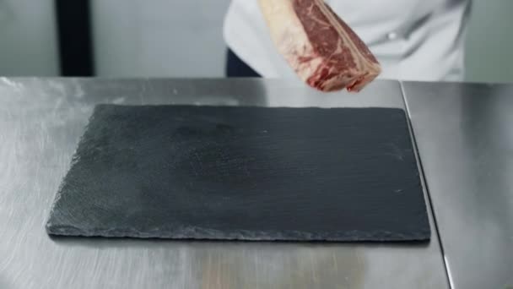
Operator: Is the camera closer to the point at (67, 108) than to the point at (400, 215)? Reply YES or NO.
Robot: NO
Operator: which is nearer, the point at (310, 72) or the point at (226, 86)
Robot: the point at (310, 72)
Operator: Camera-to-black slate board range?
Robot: 1.26m
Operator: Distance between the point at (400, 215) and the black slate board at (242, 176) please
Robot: 0.19m
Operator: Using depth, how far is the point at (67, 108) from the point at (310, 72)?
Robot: 0.42m
